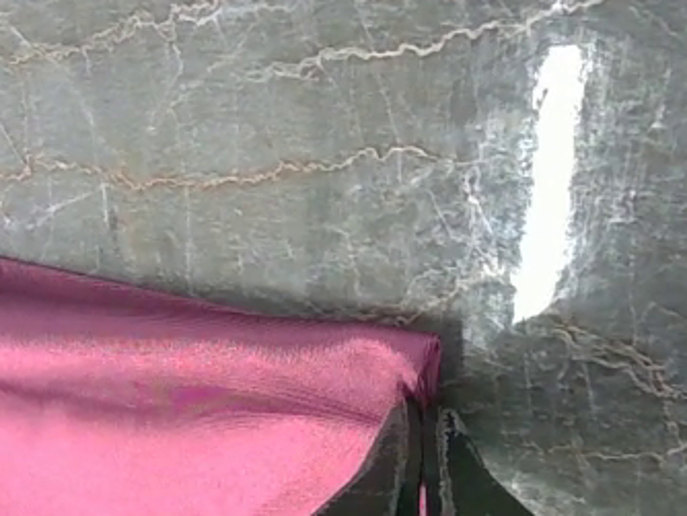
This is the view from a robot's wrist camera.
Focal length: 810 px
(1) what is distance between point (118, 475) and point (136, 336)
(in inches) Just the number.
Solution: 1.8
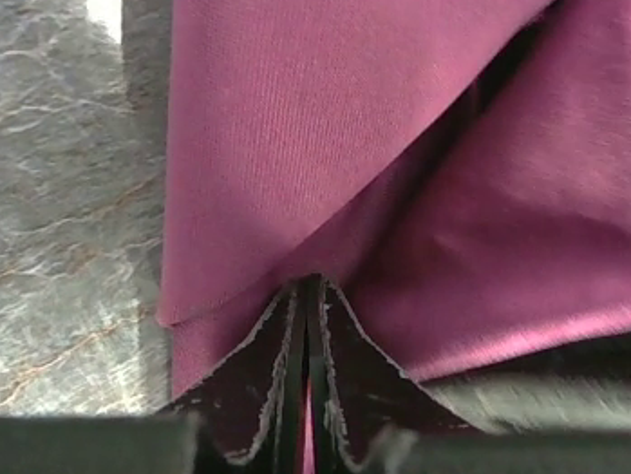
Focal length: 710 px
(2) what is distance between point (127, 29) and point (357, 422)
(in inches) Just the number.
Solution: 2.6
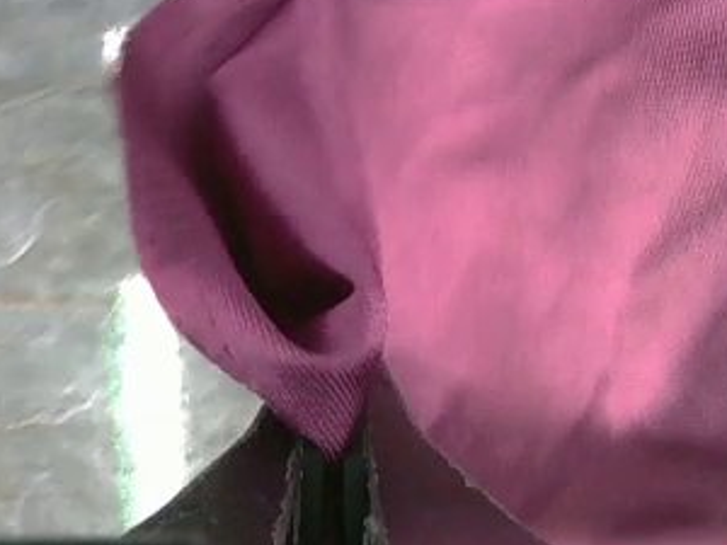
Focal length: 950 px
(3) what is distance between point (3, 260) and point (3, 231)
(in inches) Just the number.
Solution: 0.3
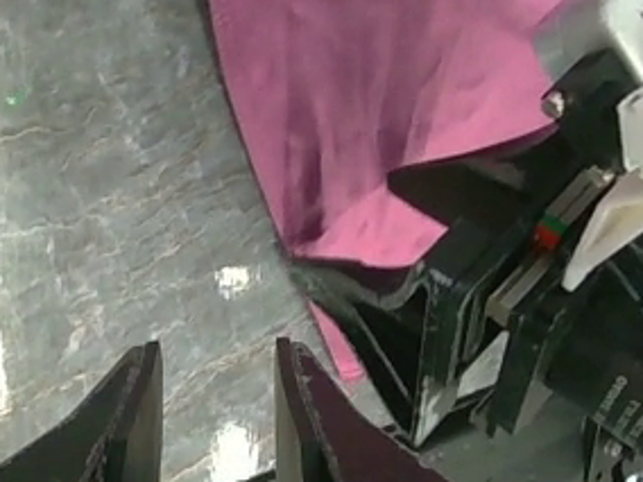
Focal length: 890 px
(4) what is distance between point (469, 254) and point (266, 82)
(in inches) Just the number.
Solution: 4.8
